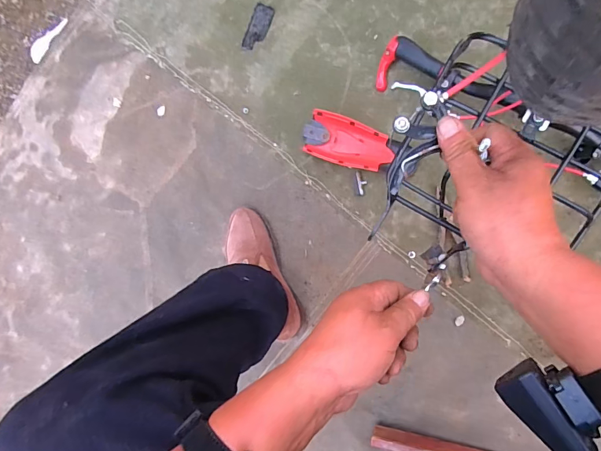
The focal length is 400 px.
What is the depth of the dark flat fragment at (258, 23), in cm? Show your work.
Edge pixels: (266, 4), (249, 50)
Actual size ≈ 9.0 cm
Size in the image = √((266 - 249)² + (50 - 4)²) = 49 px
Distance = focal length · actual size / size in the image = 400 · 9.0 / 49 = 73.5 cm
